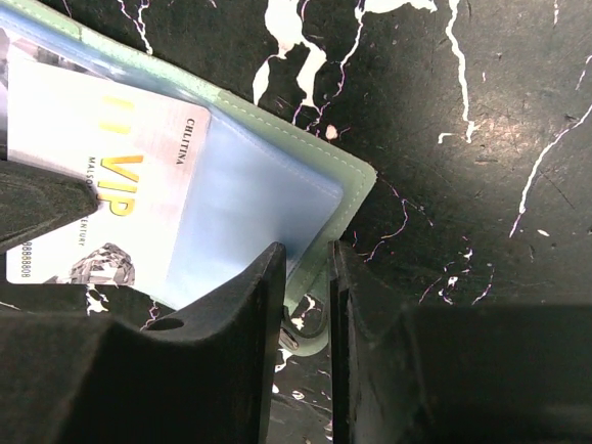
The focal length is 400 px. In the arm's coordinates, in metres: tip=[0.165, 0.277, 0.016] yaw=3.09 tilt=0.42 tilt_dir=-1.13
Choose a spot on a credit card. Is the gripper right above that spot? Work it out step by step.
Credit card: at (112, 193)
Going straight down, the gripper lands at: (306, 247)
Offset right in the picture ≈ -0.068 m
Offset up in the picture ≈ 0.020 m
Picture right, in the arm's axes = (cos(yaw), sin(yaw)) = (cos(3.09), sin(3.09)) = (-0.999, 0.052)
Picture up, in the arm's axes = (-sin(yaw), cos(yaw)) = (-0.052, -0.999)
Move = offset right · picture right + offset up · picture up = -0.068 · (-0.999, 0.052) + 0.020 · (-0.052, -0.999) = (0.067, -0.024) m
Goal = tip + move = (0.165, 0.277) + (0.067, -0.024) = (0.232, 0.253) m
Distance to move = √(0.067² + (-0.024)²) = 0.071 m
Lined up (within 0.02 m)? 0.071 ≥ 0.02, so no
